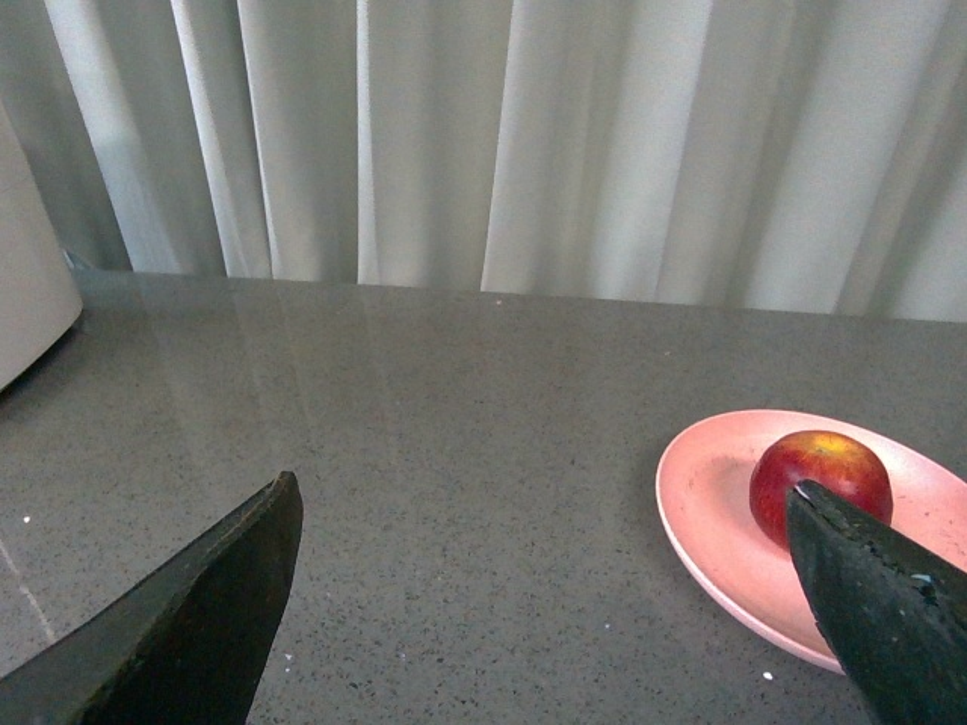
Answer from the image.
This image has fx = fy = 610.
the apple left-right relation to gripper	right
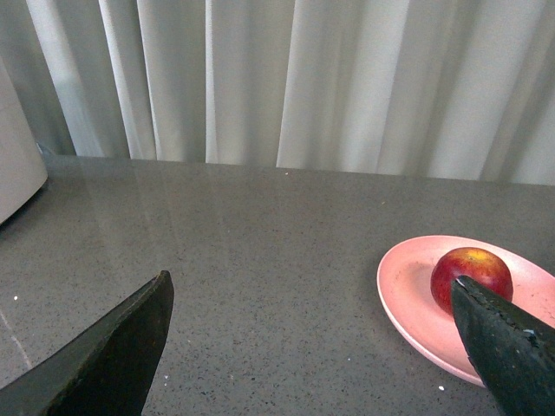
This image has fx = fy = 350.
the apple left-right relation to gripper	right
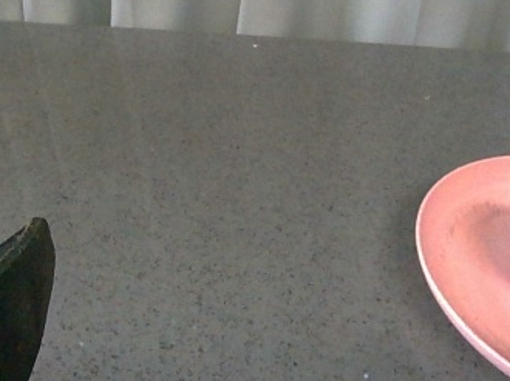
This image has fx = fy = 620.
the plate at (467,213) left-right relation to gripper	right
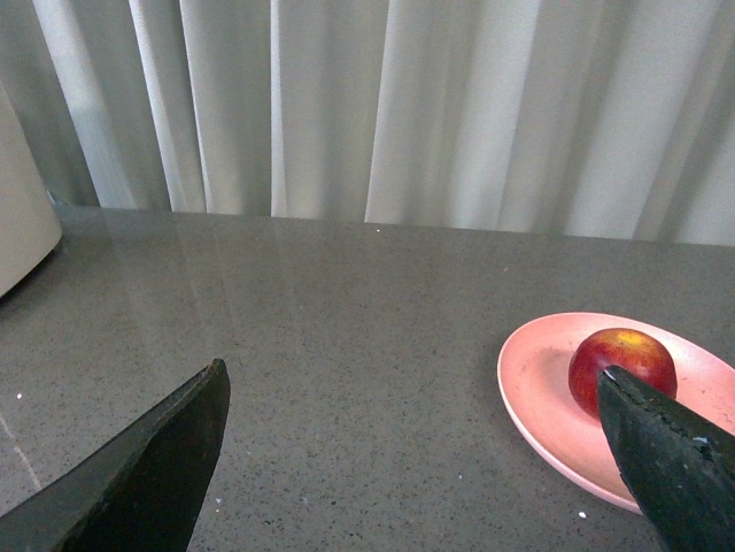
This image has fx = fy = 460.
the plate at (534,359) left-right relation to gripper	right
